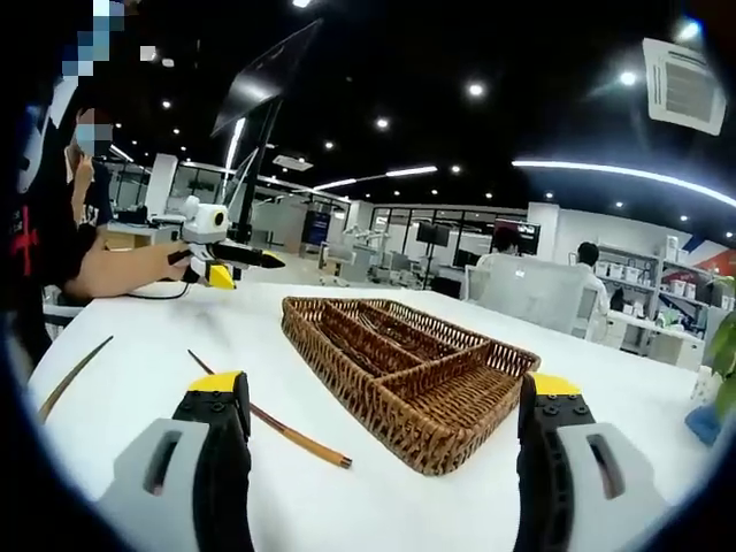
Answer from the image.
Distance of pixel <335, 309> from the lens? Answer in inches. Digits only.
15.9
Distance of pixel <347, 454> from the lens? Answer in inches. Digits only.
6.0
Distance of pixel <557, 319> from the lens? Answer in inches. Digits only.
28.5
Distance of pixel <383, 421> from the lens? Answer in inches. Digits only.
6.9
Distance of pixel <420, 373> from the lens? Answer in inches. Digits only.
9.4
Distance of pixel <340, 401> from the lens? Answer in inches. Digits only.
8.8
